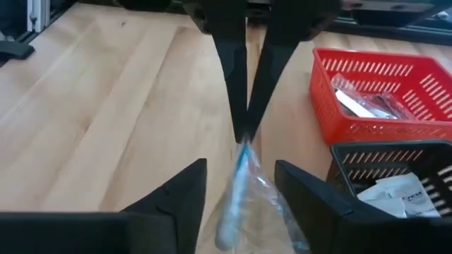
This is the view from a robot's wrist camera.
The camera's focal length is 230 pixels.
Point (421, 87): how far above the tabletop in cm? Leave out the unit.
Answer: 3.0
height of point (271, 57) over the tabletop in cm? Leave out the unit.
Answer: 13.2
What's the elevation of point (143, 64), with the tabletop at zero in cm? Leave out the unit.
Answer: 0.0
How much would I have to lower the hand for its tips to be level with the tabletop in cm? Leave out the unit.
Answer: 10.2
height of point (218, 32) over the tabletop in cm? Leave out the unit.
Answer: 13.8
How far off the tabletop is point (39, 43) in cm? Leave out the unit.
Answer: 0.0
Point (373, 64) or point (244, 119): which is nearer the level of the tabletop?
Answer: point (373, 64)
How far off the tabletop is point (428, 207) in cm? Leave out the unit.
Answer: 2.3
